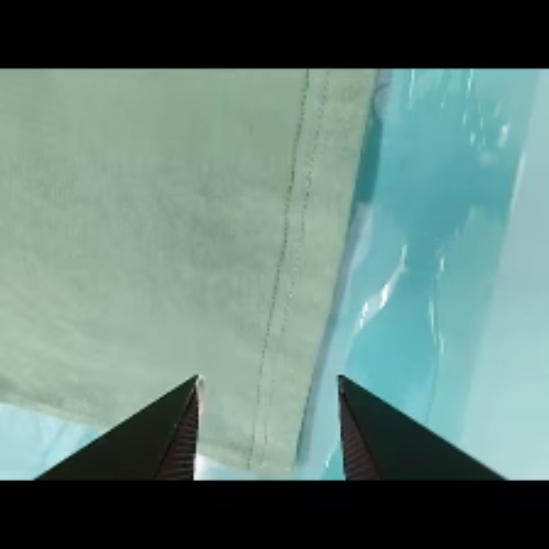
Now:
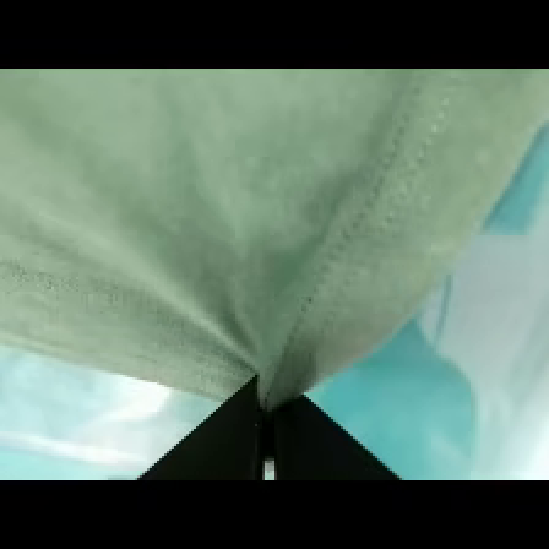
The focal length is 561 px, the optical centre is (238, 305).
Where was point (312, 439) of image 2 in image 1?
on the gripper
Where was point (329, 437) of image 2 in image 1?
on the gripper
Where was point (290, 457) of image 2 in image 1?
on the gripper
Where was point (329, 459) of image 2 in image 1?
on the gripper
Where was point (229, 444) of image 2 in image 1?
on the gripper
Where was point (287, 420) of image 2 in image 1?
on the gripper
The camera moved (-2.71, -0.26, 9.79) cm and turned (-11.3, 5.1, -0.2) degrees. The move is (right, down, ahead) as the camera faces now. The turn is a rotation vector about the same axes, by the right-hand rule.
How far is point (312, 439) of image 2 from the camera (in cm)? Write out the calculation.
Match in image 1: it moves with the camera, so can't triangulate
Estimated depth ≈ 12.2 cm
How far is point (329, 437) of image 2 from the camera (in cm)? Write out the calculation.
Match in image 1: it moves with the camera, so can't triangulate
Estimated depth ≈ 12.3 cm
